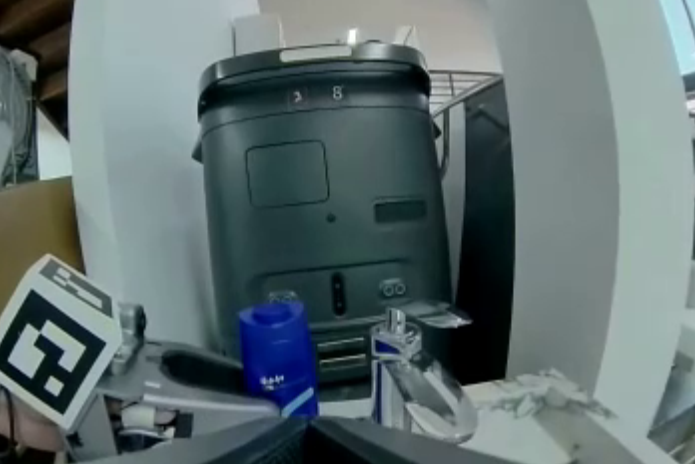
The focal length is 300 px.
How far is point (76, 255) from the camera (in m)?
0.55
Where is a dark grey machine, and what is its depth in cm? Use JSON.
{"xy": [314, 153], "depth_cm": 56.6}
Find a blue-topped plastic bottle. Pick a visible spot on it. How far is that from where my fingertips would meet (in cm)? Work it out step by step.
Where the fingertips would meet: at (290, 413), depth ≈ 10.7 cm
Blue-topped plastic bottle: at (280, 361), depth ≈ 21.3 cm
Forward = object depth − fingertip depth = 21.3 − 10.7 = 10.6 cm
Right of the fingertips ≈ -1.4 cm
Down from the fingertips ≈ 1.2 cm
Distance = √(forward² + right² + down²) = √(10.6² + (-1.4)² + 1.2²) = 10.8 cm
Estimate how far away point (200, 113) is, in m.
0.60
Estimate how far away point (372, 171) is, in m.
0.58
